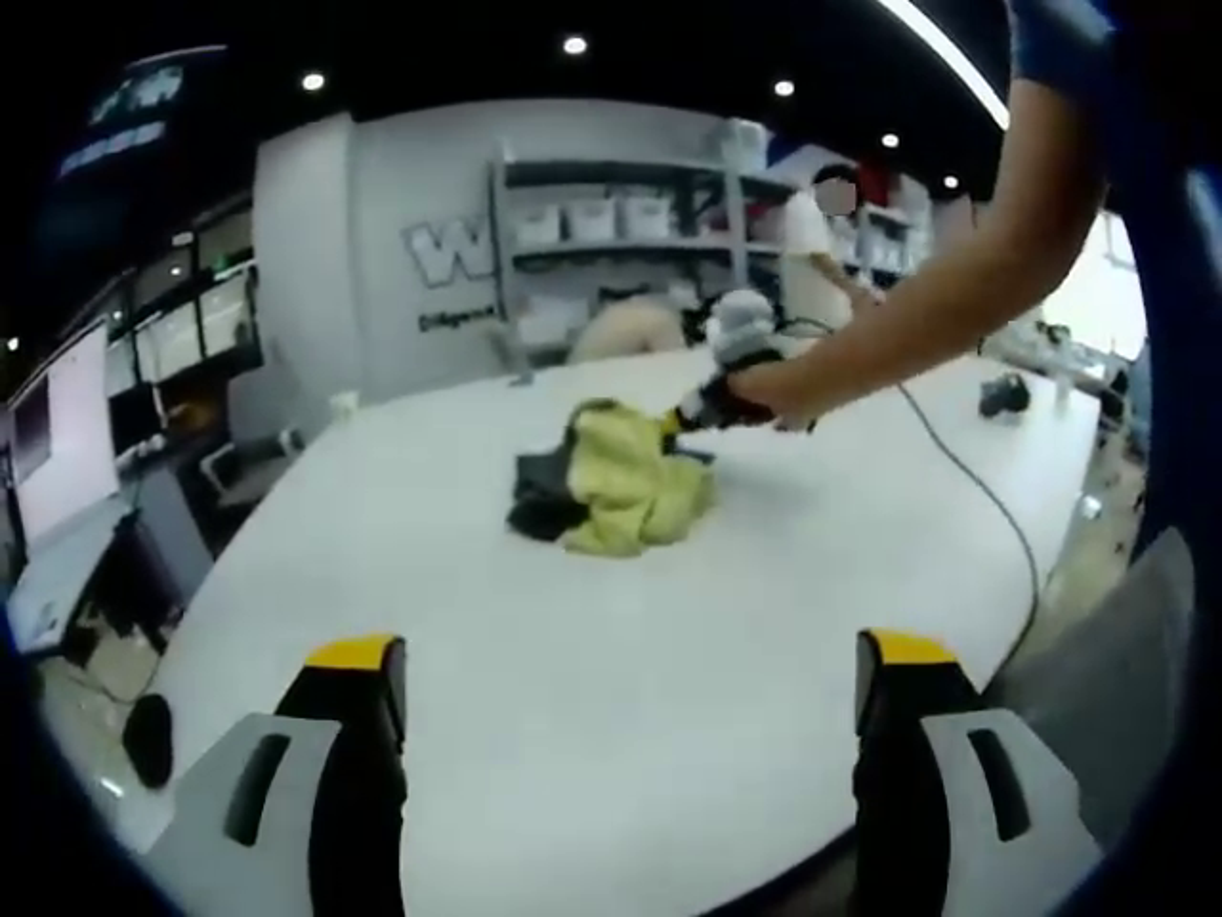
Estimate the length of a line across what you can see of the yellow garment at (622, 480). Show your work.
Actual span ≈ 15.3 cm
Opposite edges: (567, 475), (710, 488)
Span in the image = sqrt((710 - 567)^2 + (488 - 475)^2) = 144 px
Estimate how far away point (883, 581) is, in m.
0.277
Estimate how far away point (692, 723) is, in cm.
19.6
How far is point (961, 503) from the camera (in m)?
0.355
